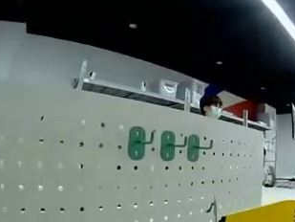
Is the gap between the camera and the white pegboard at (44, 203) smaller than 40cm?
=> Yep
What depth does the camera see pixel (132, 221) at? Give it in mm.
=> 248mm
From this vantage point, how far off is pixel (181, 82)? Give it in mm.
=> 3358mm
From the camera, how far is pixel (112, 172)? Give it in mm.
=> 250mm
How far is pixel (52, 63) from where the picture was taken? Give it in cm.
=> 257.4cm
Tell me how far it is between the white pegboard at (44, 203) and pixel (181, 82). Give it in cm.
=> 328.3cm
